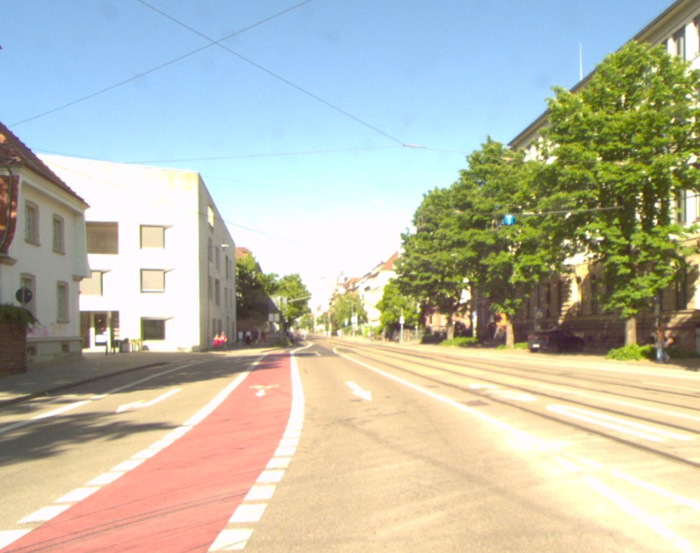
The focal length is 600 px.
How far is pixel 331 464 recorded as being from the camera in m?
7.69

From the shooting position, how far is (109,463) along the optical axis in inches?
334

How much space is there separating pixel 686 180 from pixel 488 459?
74.4 feet

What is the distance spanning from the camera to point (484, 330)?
6846cm

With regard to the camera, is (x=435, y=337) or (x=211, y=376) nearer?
(x=211, y=376)

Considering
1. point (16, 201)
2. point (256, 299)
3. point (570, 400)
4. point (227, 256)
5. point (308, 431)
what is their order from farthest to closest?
1. point (256, 299)
2. point (227, 256)
3. point (16, 201)
4. point (570, 400)
5. point (308, 431)

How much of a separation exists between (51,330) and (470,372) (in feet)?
63.0

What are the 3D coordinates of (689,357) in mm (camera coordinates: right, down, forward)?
(16048, 3731, 26077)

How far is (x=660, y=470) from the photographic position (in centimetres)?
640

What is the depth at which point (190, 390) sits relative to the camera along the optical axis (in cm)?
1822

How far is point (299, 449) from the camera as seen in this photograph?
28.9 ft

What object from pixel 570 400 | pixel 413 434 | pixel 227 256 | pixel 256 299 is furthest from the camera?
pixel 256 299

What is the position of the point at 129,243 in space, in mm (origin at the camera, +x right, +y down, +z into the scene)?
(-15775, -2185, 47619)

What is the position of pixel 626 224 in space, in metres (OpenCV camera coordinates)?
(13.15, -2.44, 27.11)

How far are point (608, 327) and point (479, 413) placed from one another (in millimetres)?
31576

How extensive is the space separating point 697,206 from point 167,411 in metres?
29.4

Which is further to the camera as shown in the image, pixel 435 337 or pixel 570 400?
pixel 435 337

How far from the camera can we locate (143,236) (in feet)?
158

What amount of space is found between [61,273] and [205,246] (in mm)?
19934

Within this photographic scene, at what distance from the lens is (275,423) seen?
11.4 meters

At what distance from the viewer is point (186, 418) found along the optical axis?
12487 millimetres

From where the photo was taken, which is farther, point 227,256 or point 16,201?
point 227,256

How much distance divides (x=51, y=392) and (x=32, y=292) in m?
10.4
